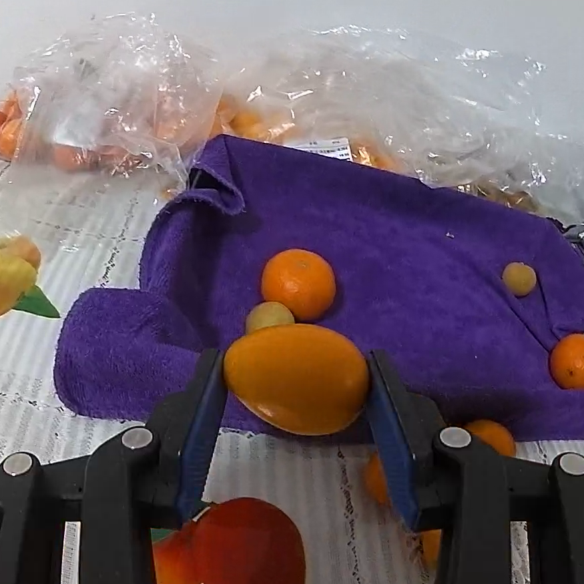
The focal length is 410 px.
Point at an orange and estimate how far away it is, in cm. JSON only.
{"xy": [299, 278], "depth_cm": 20.8}
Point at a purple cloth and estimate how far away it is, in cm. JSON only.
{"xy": [418, 257], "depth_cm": 29.7}
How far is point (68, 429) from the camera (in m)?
0.143
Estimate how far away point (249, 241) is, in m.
0.263
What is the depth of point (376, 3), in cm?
33.7
